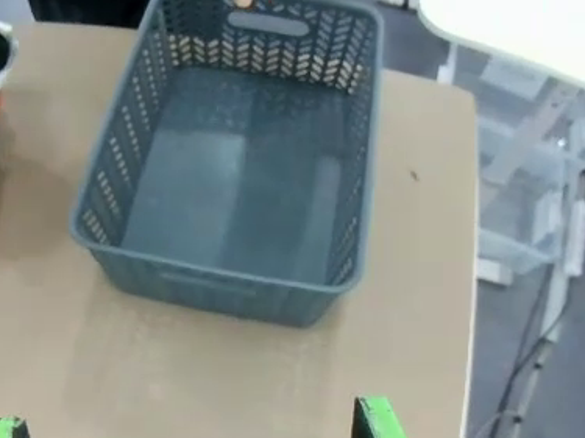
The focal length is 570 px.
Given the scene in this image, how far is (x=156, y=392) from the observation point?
1.552 feet

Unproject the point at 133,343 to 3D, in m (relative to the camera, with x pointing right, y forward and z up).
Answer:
(-0.143, 0.491, -0.112)

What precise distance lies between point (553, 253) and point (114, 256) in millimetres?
1412

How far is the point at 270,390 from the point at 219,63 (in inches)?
14.34

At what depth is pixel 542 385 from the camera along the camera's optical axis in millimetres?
1420

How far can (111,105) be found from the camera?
0.45 metres

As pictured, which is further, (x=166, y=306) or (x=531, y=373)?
(x=531, y=373)

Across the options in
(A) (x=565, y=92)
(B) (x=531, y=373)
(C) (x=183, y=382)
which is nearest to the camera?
(C) (x=183, y=382)

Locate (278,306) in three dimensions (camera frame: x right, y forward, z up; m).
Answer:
(-0.011, 0.459, -0.071)

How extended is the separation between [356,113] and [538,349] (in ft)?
3.88

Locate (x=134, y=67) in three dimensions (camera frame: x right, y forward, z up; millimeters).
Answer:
(-137, 483, 137)

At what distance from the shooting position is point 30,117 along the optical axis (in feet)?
1.94

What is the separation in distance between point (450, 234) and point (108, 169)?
342 mm

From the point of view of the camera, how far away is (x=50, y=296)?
19.70 inches

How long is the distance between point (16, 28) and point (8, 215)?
0.28 metres

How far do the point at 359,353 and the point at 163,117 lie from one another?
12.59 inches

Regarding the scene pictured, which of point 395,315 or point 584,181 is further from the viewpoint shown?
point 584,181

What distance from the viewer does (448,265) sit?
0.56 metres

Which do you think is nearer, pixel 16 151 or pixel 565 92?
pixel 16 151

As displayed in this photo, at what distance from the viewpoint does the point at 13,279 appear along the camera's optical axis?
50.3 cm

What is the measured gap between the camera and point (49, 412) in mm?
452

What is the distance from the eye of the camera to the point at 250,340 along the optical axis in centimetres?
50.4

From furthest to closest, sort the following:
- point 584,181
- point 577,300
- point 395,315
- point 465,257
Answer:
1. point 584,181
2. point 577,300
3. point 465,257
4. point 395,315
